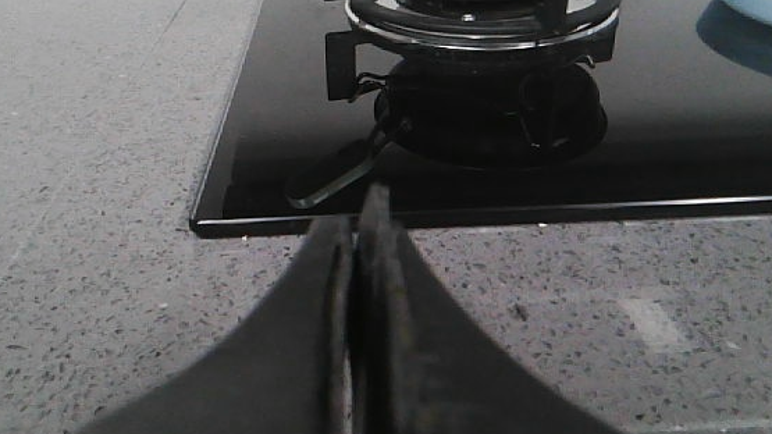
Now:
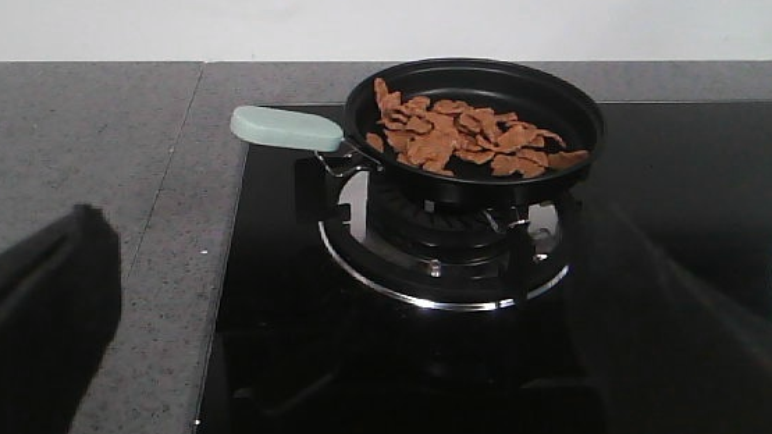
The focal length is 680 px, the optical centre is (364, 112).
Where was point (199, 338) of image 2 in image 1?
[226, 79]
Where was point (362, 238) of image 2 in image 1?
[392, 7]
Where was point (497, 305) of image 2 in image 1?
[534, 44]
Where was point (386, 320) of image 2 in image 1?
[418, 60]
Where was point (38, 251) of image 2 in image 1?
on the gripper
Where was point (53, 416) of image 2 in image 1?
on the gripper
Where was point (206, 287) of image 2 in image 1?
[232, 52]
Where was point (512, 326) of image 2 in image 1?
[553, 58]
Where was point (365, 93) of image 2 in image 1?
out of view
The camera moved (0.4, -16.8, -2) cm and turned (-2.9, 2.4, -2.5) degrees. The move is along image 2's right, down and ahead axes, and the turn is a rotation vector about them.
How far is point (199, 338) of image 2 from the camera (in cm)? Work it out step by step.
Match in image 1: (226, 79)
Lens distortion: small
Corrected for the turn = (226, 79) rotated by (2.9, -2.4, 2.5) degrees = (198, 37)
Shift in y = 37 − 338 = -301 px
Pixels from centre = 37 − 112 = -75 px
Depth = (focal length × move down − pixels from centre × move ahead) / shift = (680 × (-16.8) − (-75) × (-2)) / (-301) = (-11424 − 150) / (-301) = -11574 / (-301) = 38.5 cm
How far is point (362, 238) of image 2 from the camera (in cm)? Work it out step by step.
Match in image 1: (392, 7)
Lens distortion: small
Corrected for the turn = (392, 7) rotated by (2.9, -2.4, 2.5) degrees = (369, -28)
Shift in y = -28 − 238 = -266 px
Pixels from centre = -28 − 112 = -140 px
Depth = (focal length × move down − pixels from centre × move ahead) / shift = (680 × (-16.8) − (-140) × (-2)) / (-266) = (-11424 − 280) / (-266) = -11704 / (-266) = 44.0 cm
